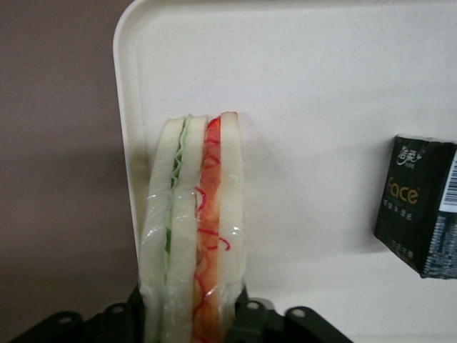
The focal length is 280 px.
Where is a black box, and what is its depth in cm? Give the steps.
Location: (422, 207)
Edge pixels: (415, 138), (415, 270)
Size in pixels = 270 - 138 = 132 px
Physical size ≈ 7.5 cm
Distance from the camera = focal length * physical size / size in pixels = 280 * 7.5 / 132 = 15.9 cm
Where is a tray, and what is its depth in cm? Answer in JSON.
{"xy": [321, 86], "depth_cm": 18.0}
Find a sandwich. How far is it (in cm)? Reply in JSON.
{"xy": [193, 236], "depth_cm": 13.0}
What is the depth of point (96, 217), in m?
0.20
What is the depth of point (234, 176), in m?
0.15
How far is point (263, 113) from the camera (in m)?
0.18
